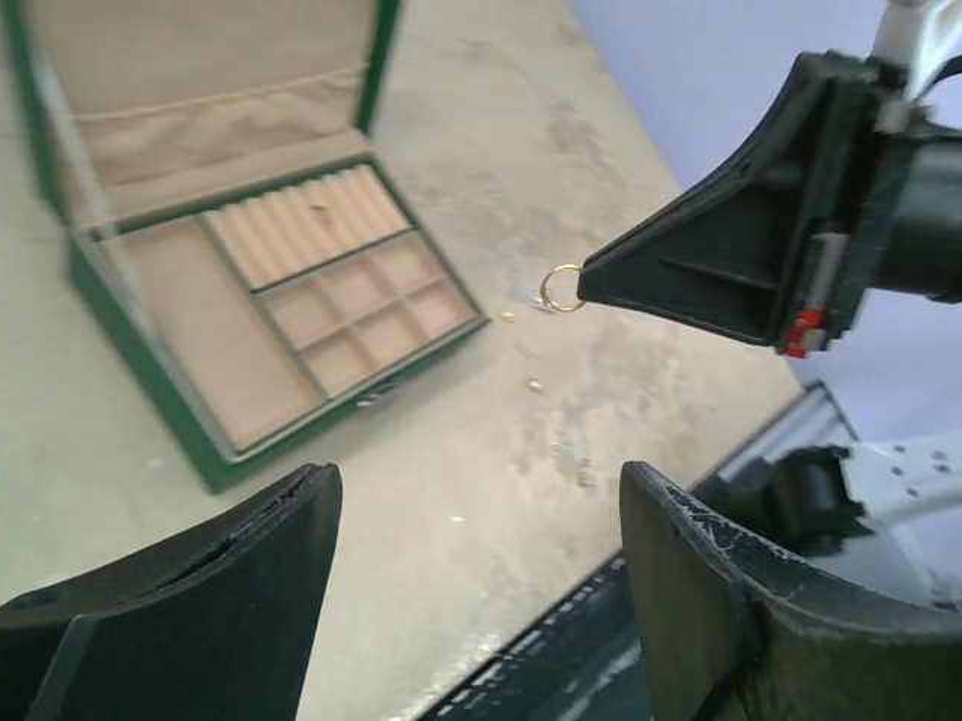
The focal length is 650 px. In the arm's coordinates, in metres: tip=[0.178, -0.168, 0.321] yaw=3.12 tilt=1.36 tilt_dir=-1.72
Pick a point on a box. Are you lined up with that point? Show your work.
Box: pixel (203, 338)
Going straight down, the gripper lands at: (233, 619)
Offset right in the picture: about -0.056 m
Offset up in the picture: about 0.156 m
Picture right, in the arm's axes = (cos(yaw), sin(yaw)) = (cos(3.12), sin(3.12)) = (-1.000, 0.022)
Picture up, in the arm's axes = (-sin(yaw), cos(yaw)) = (-0.022, -1.000)
Move = offset right * picture right + offset up * picture up = -0.056 * (-1.000, 0.022) + 0.156 * (-0.022, -1.000) = (0.053, -0.157) m
Goal = tip + move = (0.178, -0.168) + (0.053, -0.157) = (0.231, -0.325) m
Length of the move = sqrt(0.053^2 + (-0.157)^2) = 0.166 m
Lined up (within 0.02 m)? 0.166 >= 0.02, so no
